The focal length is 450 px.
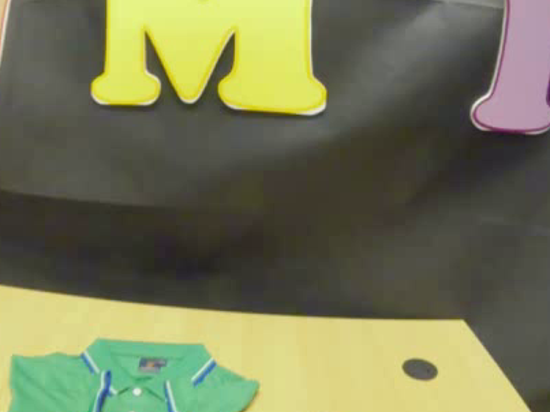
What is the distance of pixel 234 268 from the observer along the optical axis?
680mm

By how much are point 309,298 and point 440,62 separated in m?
0.459

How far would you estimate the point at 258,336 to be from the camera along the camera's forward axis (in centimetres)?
60.0

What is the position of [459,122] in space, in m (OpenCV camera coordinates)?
(0.270, -0.139, 0.583)

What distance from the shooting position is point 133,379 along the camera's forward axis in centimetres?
45.3

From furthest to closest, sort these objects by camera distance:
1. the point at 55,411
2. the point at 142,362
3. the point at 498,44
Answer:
1. the point at 498,44
2. the point at 142,362
3. the point at 55,411

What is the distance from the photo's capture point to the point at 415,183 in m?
0.625

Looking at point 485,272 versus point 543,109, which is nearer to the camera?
point 543,109

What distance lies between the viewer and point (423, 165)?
0.613 meters

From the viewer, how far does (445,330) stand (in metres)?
0.667

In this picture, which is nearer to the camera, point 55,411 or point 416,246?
point 55,411

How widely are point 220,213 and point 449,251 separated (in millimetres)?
371

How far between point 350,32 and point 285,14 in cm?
9.1

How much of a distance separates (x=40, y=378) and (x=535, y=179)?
76.7 cm

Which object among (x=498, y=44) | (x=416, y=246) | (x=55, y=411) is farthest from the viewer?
(x=416, y=246)

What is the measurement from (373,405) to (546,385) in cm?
40.0

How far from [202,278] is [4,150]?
40.8 centimetres

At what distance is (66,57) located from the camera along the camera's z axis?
577 mm

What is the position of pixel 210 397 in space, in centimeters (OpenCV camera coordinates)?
(-6.6, 24.3, 44.1)

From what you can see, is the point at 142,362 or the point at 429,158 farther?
the point at 429,158

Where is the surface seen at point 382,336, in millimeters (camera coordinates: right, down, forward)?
(173, 223, 633)

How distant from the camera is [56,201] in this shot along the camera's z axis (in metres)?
0.637

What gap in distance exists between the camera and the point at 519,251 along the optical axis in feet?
2.109
